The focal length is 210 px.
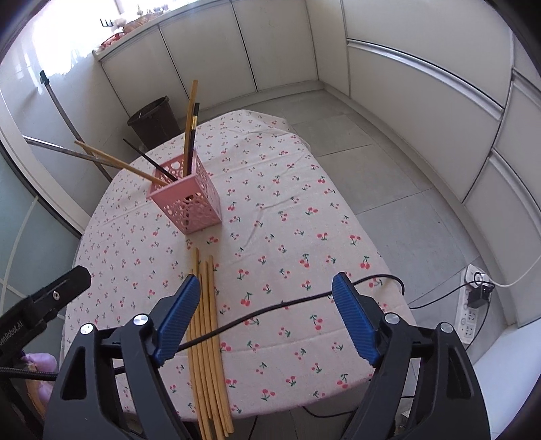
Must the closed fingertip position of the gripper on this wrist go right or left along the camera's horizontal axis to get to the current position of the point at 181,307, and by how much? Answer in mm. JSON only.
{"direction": "left", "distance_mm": 40}

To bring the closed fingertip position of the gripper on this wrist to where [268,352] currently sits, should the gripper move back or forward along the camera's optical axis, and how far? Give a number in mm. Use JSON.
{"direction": "forward", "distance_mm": 71}

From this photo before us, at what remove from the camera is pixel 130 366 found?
0.143ft

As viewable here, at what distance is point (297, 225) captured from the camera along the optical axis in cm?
28.8

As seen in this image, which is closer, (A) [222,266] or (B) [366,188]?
(A) [222,266]

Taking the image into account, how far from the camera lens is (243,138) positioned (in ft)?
1.424

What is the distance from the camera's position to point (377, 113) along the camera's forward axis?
69.8 centimetres

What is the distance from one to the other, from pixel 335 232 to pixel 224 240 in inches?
6.25

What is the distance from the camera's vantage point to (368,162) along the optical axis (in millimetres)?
691

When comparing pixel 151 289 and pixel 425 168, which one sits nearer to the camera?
pixel 151 289

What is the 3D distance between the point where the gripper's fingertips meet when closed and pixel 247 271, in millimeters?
141

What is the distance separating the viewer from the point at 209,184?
316 millimetres

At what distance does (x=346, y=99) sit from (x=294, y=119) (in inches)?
12.85

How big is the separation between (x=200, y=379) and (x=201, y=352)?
3.6cm

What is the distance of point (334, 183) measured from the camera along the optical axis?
66.5 centimetres

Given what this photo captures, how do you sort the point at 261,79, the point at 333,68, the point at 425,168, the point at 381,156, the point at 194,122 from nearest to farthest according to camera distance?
the point at 194,122 → the point at 425,168 → the point at 381,156 → the point at 333,68 → the point at 261,79

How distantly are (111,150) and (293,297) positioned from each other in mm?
1084

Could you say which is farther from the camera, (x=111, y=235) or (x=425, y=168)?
(x=425, y=168)

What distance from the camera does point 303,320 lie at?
0.214 m

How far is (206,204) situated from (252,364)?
8.52 inches

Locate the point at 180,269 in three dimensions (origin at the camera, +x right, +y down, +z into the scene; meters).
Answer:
(-0.129, 0.068, 0.288)

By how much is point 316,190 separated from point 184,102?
3.745 ft

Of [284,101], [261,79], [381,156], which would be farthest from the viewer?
[284,101]

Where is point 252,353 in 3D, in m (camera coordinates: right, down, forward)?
(-0.016, 0.146, 0.202)

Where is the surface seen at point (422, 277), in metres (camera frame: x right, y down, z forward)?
(0.409, 0.141, 0.425)

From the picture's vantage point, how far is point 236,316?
0.763 ft

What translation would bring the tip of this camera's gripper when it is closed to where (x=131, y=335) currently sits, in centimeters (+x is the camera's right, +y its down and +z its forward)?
(-5.2, 0.5, -7.2)
